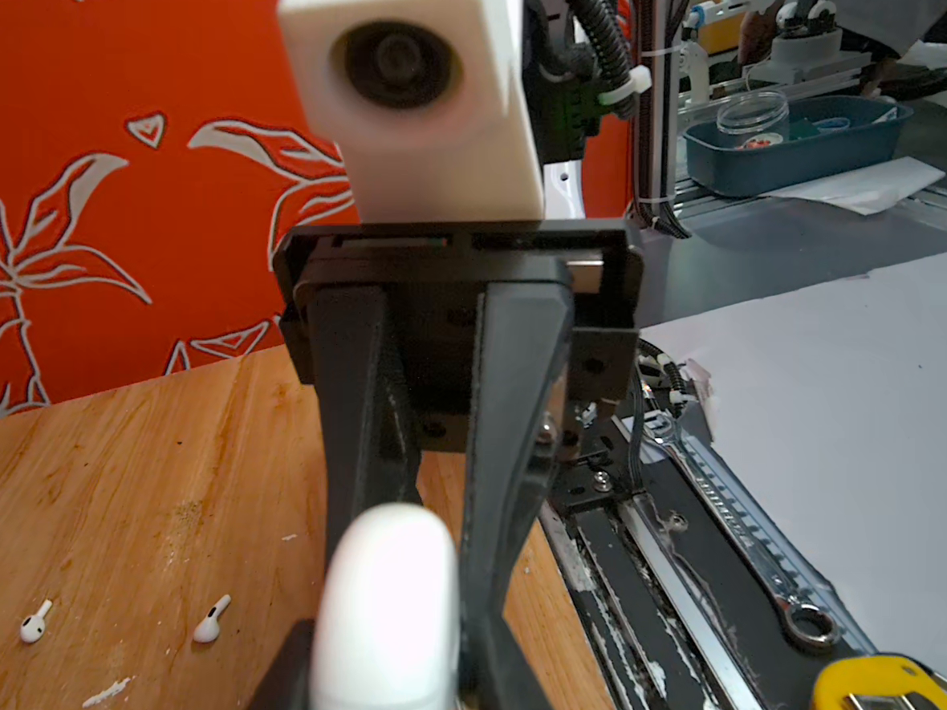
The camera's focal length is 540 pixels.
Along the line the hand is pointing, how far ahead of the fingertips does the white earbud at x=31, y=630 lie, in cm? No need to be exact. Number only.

19

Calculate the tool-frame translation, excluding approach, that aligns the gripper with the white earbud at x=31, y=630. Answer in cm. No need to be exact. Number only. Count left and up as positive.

+25, -25

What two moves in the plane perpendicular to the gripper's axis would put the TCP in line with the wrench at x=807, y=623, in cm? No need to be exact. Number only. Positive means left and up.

-22, -16

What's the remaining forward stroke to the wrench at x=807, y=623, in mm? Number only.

124

